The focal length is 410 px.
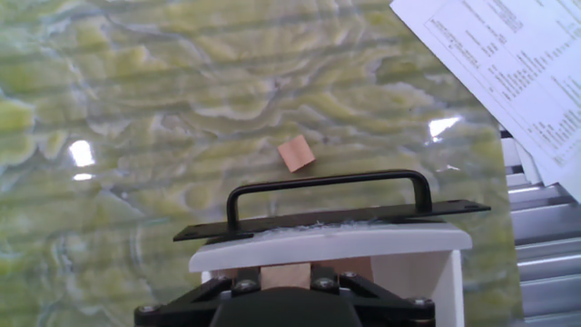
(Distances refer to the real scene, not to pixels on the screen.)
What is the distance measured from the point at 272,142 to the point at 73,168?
222mm

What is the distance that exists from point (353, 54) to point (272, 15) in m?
0.10

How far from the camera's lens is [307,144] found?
42.2 centimetres

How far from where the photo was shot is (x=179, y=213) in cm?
45.2

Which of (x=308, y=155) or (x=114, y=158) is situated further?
(x=114, y=158)

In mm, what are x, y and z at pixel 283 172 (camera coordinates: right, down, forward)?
(-11, 14, 450)

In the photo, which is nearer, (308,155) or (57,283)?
(308,155)

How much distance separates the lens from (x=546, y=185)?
0.45 metres

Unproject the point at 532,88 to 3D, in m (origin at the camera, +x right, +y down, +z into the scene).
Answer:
(0.259, -0.077, 0.446)

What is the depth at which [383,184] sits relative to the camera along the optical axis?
0.45 metres

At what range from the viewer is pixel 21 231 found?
0.46m

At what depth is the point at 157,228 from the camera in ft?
1.48

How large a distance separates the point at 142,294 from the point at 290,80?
0.29 metres

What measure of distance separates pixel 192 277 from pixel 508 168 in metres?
0.36

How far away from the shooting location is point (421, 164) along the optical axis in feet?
1.47

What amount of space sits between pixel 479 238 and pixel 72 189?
0.45m

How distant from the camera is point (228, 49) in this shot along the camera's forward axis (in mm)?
453

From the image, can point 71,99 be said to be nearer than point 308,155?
No

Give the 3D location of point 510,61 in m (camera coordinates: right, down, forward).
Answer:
(0.236, -0.107, 0.447)

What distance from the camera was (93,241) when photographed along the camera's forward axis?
1.488 ft

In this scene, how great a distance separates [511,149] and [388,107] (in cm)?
13.9
